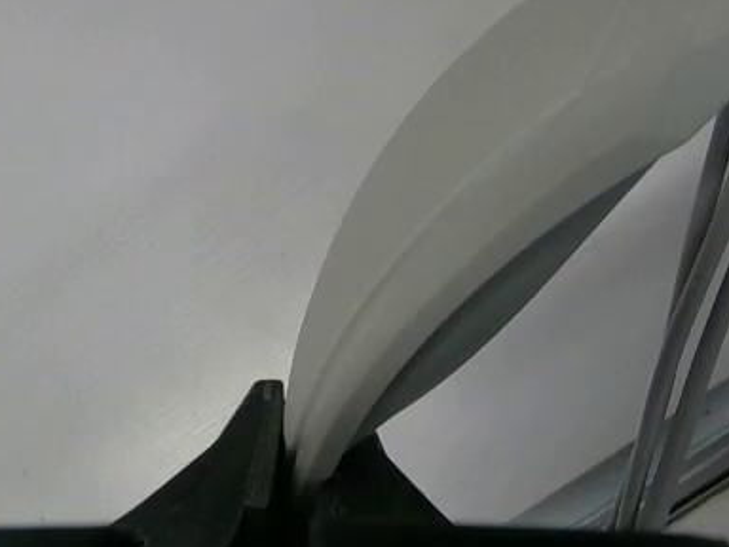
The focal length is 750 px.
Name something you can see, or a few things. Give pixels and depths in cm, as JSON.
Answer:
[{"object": "wide pale headband", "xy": [532, 105], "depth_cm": 8.4}]

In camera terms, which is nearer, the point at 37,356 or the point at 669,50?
the point at 669,50

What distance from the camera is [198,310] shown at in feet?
1.37

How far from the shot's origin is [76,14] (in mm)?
442

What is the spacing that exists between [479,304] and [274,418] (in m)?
0.05

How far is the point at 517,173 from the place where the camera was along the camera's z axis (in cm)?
8.2

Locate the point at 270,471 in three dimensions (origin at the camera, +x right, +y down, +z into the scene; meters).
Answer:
(-0.013, 0.027, 0.098)

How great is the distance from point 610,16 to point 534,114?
1.4cm

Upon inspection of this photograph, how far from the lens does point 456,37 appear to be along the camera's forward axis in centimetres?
41.3

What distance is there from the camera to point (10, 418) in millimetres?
425

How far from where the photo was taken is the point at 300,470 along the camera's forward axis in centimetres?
10.1

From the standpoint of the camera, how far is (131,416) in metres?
0.42

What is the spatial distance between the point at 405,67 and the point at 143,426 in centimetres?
24.7

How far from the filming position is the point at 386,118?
41.4cm

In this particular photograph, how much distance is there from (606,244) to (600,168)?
329 millimetres

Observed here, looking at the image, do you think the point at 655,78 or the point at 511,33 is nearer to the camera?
the point at 655,78

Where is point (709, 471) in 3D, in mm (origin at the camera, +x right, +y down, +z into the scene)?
(175, 101, 376)
